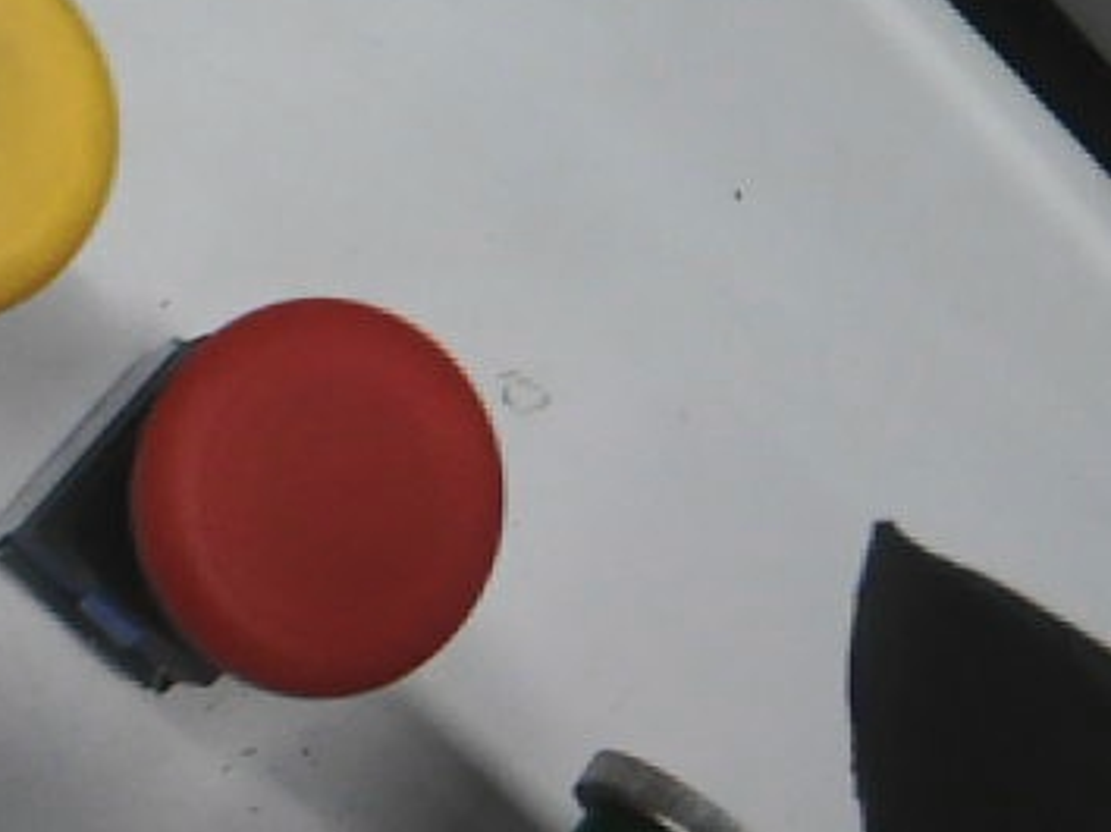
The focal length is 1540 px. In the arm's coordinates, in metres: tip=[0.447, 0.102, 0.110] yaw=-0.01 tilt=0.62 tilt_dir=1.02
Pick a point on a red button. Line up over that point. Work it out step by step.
Red button: pixel (315, 488)
Going straight down, the gripper lands at: (51, 667)
Offset right in the picture ≈ 0.009 m
Offset up in the picture ≈ 0.022 m
Picture right, in the arm's axes = (cos(yaw), sin(yaw)) = (cos(-0.01), sin(-0.01)) = (1.000, -0.010)
Picture up, in the arm's axes = (-sin(yaw), cos(yaw)) = (0.010, 1.000)
Move = offset right × picture right + offset up × picture up = 0.009 × (1.000, -0.010) + 0.022 × (0.010, 1.000) = (0.009, 0.022) m
Target = tip + move = (0.447, 0.102) + (0.009, 0.022) = (0.456, 0.124) m
Length of the move = √(0.009² + 0.022²) = 0.024 m
Lined up before moving (within 0.02 m)? 0.024 ≥ 0.02, so no
